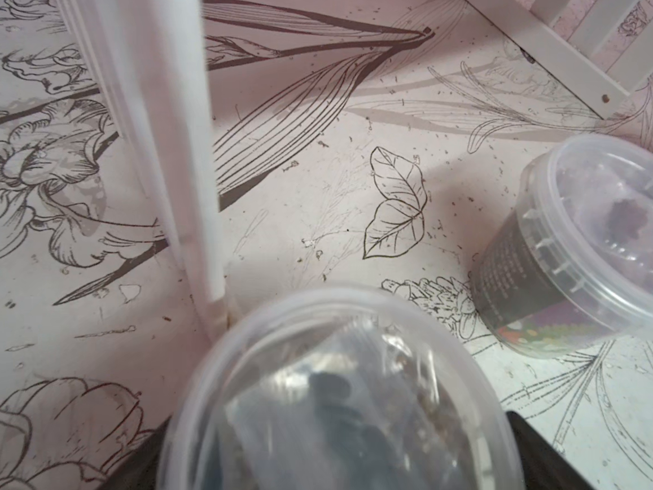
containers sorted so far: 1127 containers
### How far is point (82, 214) from where the picture was taken? No need to be exact.
16 cm

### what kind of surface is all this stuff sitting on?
a pale surface with a floral line-drawing pattern

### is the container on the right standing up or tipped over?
standing upright

### Which of the dark cup located at (605, 245) or point (372, 179) is the shorter distance from the camera?
the dark cup located at (605, 245)

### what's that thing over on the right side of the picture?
it's a small round plastic tub with a clear lid and a dark label.

### Say how much deeper point (386, 183) sits than point (90, 200). No need to be exact.
3 cm

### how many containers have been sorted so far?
1127 containers have been sorted so far.

